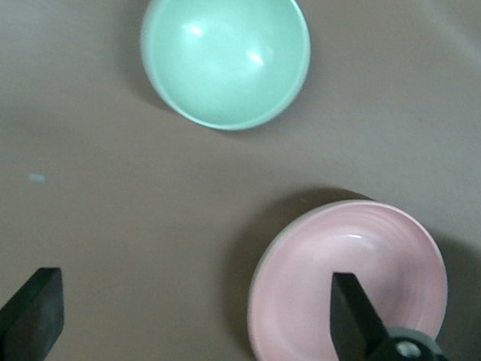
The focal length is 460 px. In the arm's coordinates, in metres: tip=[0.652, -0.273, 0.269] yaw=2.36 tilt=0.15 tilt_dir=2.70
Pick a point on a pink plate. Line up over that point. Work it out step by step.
Pink plate: at (369, 239)
Spot straight below the gripper: (174, 180)
Offset right in the picture ≈ 0.188 m
Offset up in the picture ≈ -0.064 m
Picture right, in the arm's axes = (cos(yaw), sin(yaw)) = (cos(2.36), sin(2.36)) = (-0.710, 0.704)
Picture up, in the arm's axes = (-sin(yaw), cos(yaw)) = (-0.704, -0.710)
Move = offset right × picture right + offset up × picture up = 0.188 × (-0.710, 0.704) + (-0.064) × (-0.704, -0.710) = (-0.088, 0.178) m
Goal = tip + move = (0.652, -0.273) + (-0.088, 0.178) = (0.564, -0.095) m
Length of the move = √((-0.088)² + 0.178²) = 0.199 m
Lined up before moving (within 0.02 m)? 0.199 ≥ 0.02, so no
